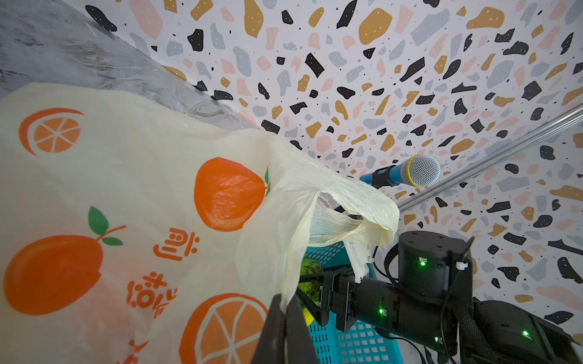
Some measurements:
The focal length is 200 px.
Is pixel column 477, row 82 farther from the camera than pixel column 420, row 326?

Yes

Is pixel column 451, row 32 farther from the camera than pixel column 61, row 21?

Yes

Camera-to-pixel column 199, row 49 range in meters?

The camera is 0.445 metres from pixel column 199, row 49.

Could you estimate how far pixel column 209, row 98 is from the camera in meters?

I'd say 0.503 metres.

